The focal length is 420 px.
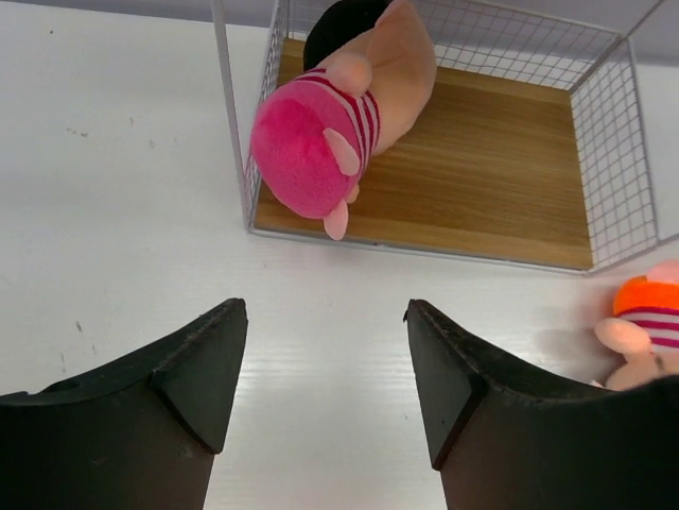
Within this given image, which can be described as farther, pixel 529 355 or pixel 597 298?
pixel 597 298

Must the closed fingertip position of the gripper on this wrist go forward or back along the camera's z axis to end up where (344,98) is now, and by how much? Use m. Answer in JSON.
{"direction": "forward", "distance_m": 0.094}

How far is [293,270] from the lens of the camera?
0.328 meters

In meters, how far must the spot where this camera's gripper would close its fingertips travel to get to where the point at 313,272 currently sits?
0.181

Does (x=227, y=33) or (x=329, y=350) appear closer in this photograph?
(x=329, y=350)

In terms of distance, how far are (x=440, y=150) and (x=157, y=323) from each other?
0.273 metres

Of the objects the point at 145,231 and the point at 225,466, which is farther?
the point at 145,231

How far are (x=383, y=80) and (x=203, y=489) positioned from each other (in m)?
0.251

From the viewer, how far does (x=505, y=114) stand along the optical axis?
392 mm

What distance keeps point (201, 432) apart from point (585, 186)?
0.405 metres

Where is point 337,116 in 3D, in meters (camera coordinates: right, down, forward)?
(-0.003, -0.082, 0.235)

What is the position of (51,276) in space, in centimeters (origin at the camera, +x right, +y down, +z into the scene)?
(-21.3, 1.2, 30.1)

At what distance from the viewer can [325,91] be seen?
237mm

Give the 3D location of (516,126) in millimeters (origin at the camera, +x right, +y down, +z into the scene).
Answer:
(164, -126, 389)

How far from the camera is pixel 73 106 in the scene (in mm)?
346

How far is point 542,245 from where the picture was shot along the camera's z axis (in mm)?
352

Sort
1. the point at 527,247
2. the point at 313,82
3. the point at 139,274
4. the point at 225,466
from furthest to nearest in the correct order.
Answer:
the point at 527,247 → the point at 139,274 → the point at 225,466 → the point at 313,82

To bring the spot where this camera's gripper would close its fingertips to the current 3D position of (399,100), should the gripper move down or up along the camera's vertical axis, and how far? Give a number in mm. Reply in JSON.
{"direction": "up", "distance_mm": 125}

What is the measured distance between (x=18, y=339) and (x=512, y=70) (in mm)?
473

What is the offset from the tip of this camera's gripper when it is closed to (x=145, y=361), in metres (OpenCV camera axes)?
(-0.037, 0.006, -0.060)

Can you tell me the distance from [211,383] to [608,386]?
0.327 meters

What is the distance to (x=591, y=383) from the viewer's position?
0.330 m

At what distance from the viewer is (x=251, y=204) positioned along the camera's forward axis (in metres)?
0.325

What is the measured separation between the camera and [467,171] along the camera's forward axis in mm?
365

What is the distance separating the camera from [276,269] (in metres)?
0.326

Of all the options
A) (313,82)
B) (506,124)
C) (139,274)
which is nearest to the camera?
(313,82)

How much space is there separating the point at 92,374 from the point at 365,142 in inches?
8.22
